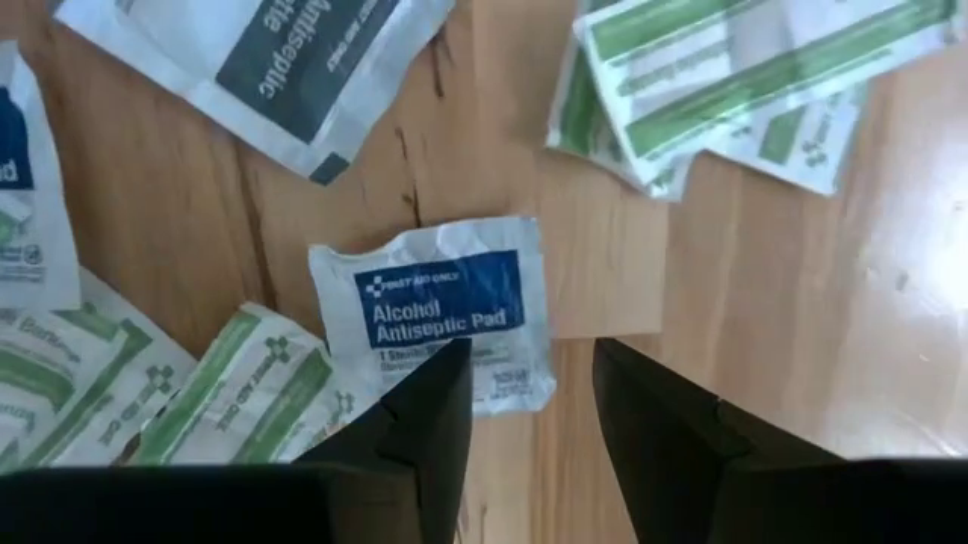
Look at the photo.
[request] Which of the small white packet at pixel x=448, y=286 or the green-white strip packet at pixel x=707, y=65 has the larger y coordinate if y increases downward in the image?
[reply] the small white packet
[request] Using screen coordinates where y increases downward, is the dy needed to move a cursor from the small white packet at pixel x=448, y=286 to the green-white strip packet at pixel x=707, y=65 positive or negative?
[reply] negative
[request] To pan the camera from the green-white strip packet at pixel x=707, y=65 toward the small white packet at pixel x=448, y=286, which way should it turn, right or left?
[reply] left
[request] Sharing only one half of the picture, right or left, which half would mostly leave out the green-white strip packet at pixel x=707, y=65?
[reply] left
